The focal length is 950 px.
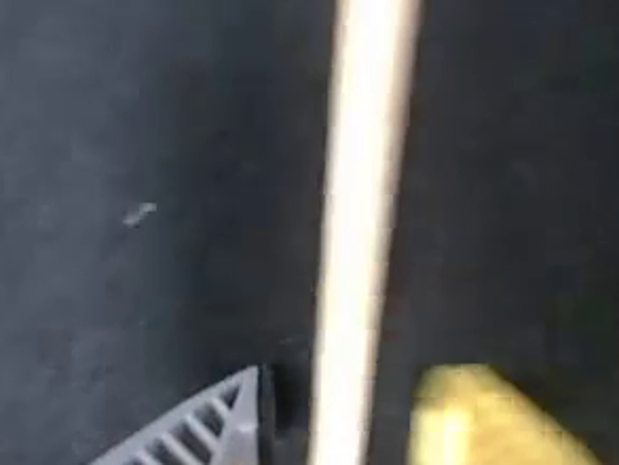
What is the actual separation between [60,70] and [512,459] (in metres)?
0.07

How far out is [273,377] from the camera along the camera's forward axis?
5.50 inches

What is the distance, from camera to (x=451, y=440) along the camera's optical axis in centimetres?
11.9

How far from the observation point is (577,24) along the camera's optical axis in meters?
0.12

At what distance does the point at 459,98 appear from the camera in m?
0.12

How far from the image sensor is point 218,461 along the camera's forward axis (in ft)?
0.37

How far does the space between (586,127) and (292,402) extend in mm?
57

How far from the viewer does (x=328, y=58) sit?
0.398 feet

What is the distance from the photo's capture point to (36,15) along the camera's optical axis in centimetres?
12.0

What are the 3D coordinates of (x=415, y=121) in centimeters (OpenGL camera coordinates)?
(1.4, 1.4, -12.3)

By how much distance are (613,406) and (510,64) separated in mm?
53

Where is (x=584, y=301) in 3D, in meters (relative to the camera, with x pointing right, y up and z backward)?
(0.038, -0.009, -0.130)

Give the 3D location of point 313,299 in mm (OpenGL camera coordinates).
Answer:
(1, -9, -134)

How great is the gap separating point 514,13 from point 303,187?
1.37 inches

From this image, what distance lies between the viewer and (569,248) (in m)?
0.13

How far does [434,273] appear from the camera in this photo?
5.13 inches

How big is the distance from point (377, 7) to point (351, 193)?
2.4 cm
